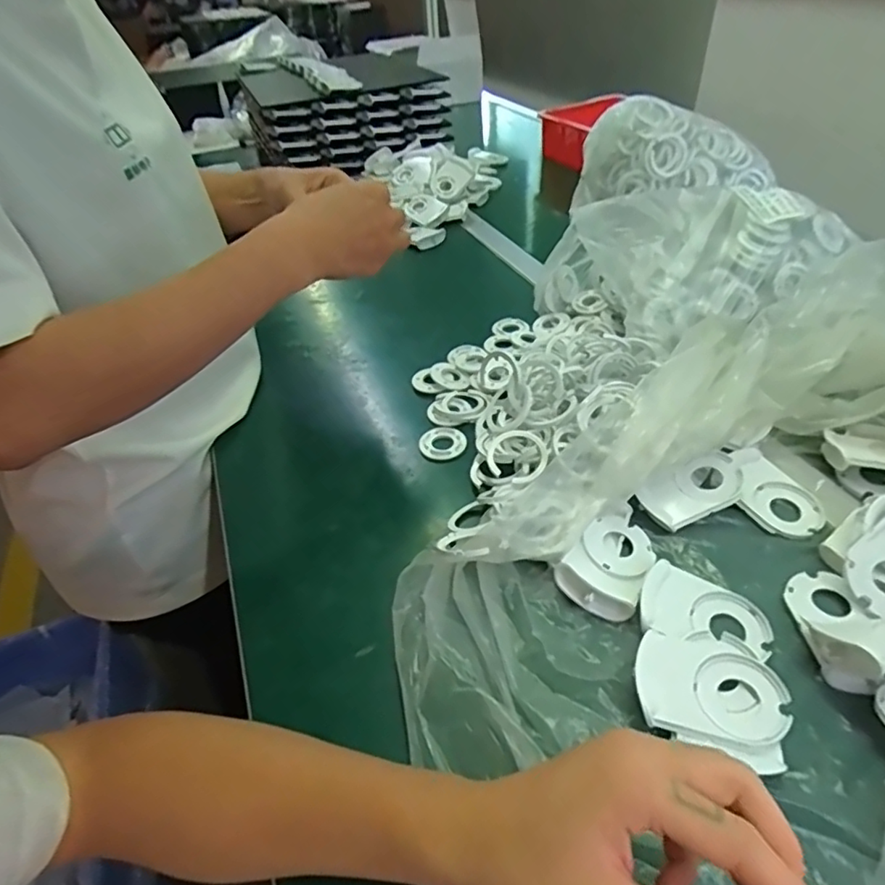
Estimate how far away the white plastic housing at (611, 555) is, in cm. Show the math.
Endpoints: (632, 509), (560, 590)
True size ≈ 8.0 cm
Apparent size = sqrt((632 - 560)^2 + (590 - 509)^2) = 108 px
Focal length ≈ 570 px
Depth = focal length * true size / apparent size = 570 * 8.0 / 108 = 42.2 cm
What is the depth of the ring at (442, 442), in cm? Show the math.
Endpoints: (418, 444), (467, 444)
True size ≈ 4.7 cm
Apparent size = 467 - 418 = 49 px
Depth = focal length * true size / apparent size = 570 * 4.7 / 49 = 54.7 cm
